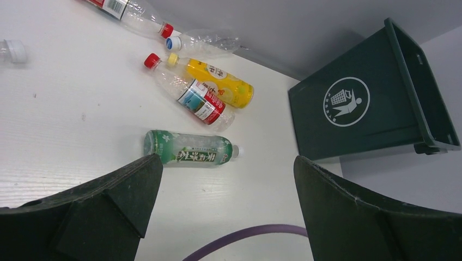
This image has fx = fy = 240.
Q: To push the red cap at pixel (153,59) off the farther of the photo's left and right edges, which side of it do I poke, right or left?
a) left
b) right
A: a) left
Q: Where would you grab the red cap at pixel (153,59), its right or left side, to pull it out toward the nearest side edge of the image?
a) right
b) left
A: b) left
